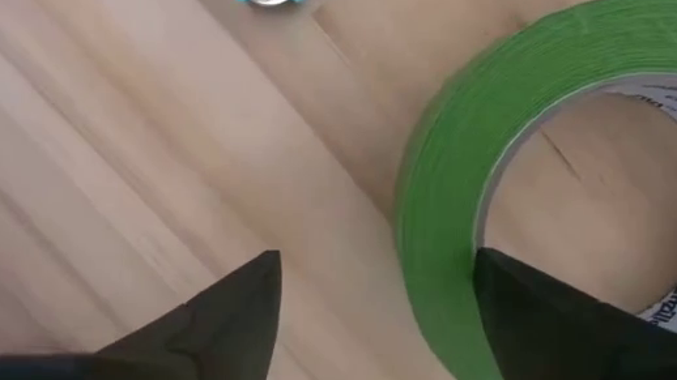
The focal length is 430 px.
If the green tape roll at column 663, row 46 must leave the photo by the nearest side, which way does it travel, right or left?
right
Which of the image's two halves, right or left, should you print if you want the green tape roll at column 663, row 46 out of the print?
left
